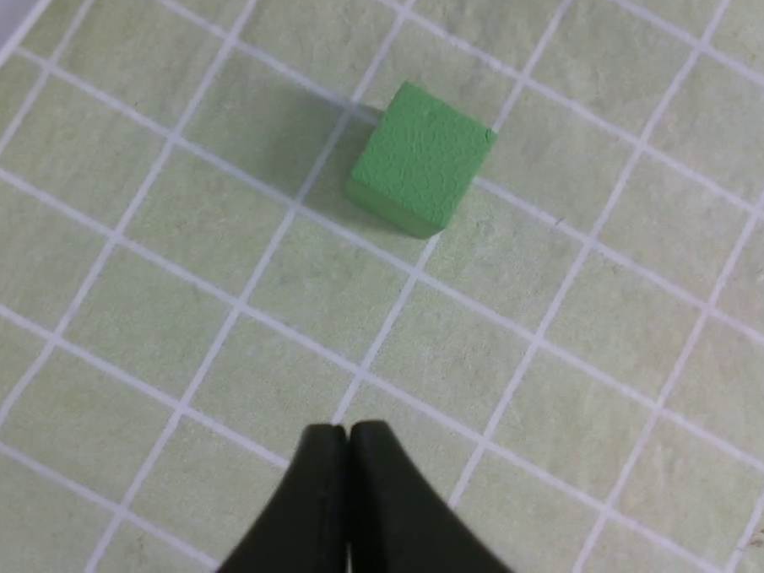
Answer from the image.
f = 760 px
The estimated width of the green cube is 3.4cm.
